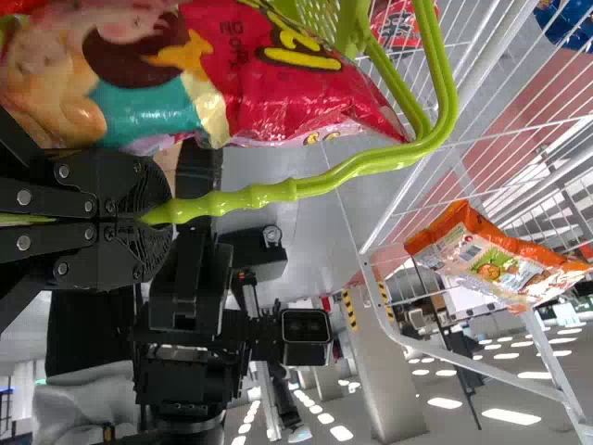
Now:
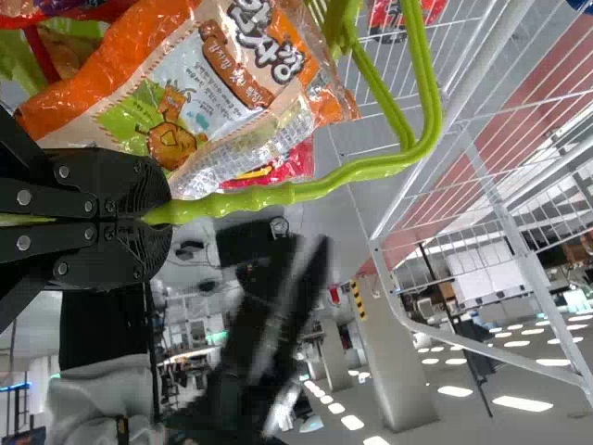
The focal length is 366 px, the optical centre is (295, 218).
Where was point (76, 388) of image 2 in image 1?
[62, 395]
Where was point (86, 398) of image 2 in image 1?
[73, 404]
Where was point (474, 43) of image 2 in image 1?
[464, 65]
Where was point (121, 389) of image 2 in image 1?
[109, 396]
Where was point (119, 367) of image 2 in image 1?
[107, 373]
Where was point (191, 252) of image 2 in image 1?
hidden
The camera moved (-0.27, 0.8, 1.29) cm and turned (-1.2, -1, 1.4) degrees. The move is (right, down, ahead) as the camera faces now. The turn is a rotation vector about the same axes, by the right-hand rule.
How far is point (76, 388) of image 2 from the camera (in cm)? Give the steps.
Same point in image 1: (62, 395)
Lens distortion: small
With the camera's turn undone = (62, 395) rotated by (1.2, 1, -1.4) degrees = (77, 389)
Disparity in x = 77 − 76 = 1 px, too small to triangulate
Depth ≈ 127.5 cm
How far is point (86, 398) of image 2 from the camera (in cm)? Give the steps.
Same point in image 1: (73, 404)
Lens distortion: small
With the camera's turn undone = (73, 404) rotated by (1.2, 1, -1.4) degrees = (88, 398)
Disparity in x = 88 − 86 = 2 px, too small to triangulate
Depth ≈ 128.0 cm
